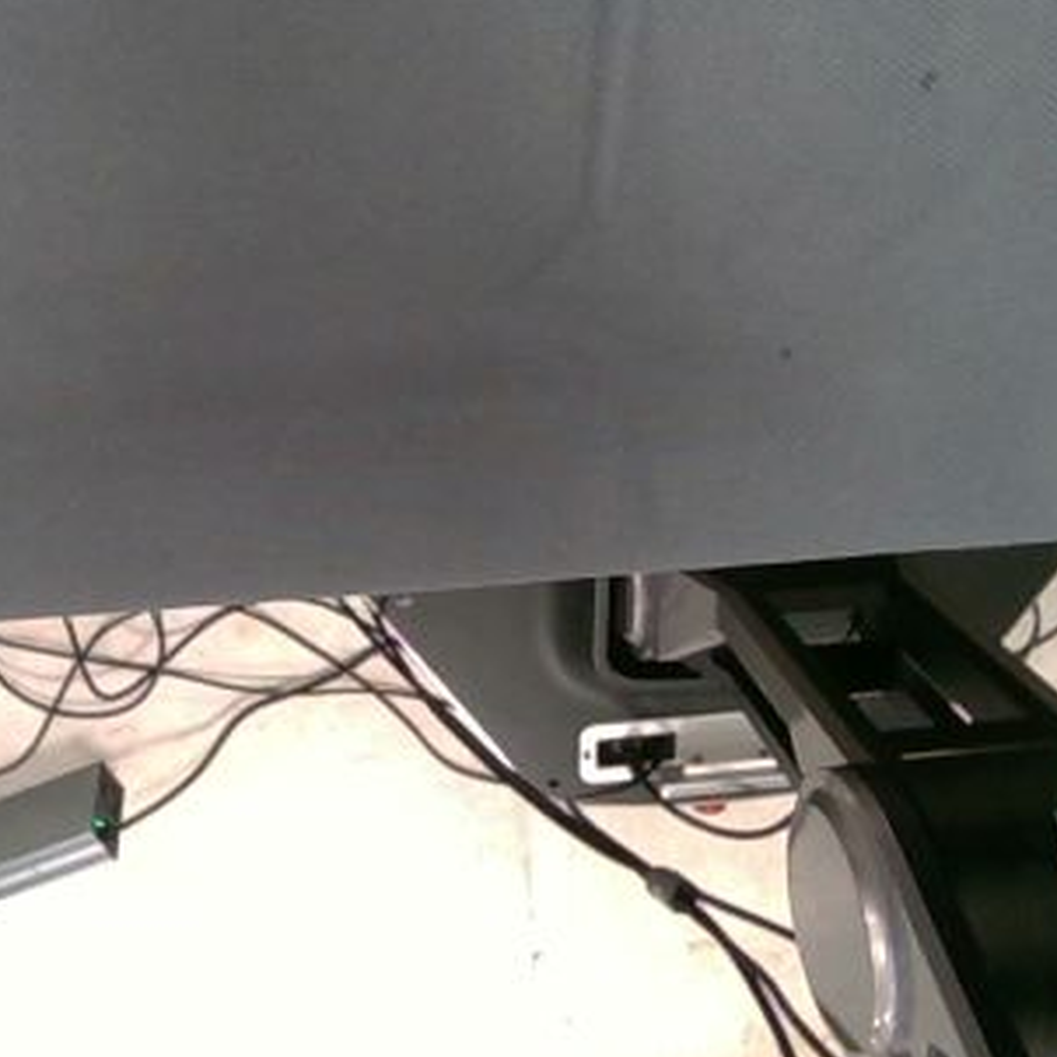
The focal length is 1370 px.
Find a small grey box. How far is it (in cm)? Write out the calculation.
Pixel: (54, 827)
Edges: (5, 799), (36, 885)
Size in pixels = √((36 - 5)² + (885 - 799)²) = 91 px
Physical size ≈ 9.5 cm
Distance = focal length · physical size / size in pixels = 1370 · 9.5 / 91 = 143.0 cm
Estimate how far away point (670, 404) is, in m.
0.219
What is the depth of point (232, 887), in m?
1.508
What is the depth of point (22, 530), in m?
0.223
